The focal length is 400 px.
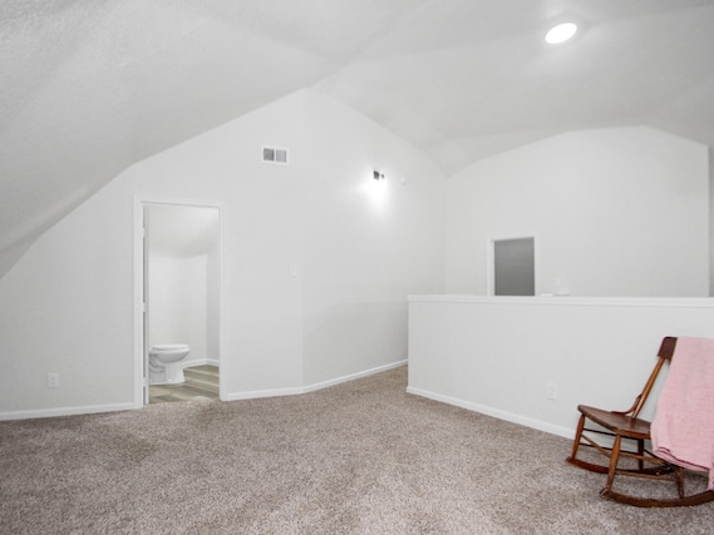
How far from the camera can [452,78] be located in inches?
148

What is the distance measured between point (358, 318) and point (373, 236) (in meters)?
1.01

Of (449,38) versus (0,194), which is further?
(449,38)

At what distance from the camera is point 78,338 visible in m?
3.40

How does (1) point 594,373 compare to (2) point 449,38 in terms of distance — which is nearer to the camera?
(1) point 594,373

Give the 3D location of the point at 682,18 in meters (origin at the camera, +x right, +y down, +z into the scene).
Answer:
(2.26, -1.73, 2.74)

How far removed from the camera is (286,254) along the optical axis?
396 cm

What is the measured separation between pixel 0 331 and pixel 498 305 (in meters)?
3.95

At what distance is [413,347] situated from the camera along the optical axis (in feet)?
13.0

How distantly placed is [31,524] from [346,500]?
4.58 ft

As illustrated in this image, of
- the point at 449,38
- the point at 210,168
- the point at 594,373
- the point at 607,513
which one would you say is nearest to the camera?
the point at 607,513

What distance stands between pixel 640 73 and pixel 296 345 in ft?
12.9

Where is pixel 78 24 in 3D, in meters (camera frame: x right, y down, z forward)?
(-0.98, -0.86, 1.44)

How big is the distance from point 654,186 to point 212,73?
15.1 ft

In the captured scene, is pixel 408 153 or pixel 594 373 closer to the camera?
pixel 594 373

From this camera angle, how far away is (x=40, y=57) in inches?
56.2

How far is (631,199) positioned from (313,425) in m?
4.25

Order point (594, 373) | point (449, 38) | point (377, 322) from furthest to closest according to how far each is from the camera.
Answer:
1. point (377, 322)
2. point (449, 38)
3. point (594, 373)

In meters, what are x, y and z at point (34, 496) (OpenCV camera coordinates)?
(-1.61, 1.15, 2.06)

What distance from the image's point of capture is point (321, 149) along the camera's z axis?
4187 millimetres

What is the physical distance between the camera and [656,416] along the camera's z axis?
6.54 ft

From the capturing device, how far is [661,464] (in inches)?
86.7

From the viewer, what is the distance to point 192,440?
2.78 meters
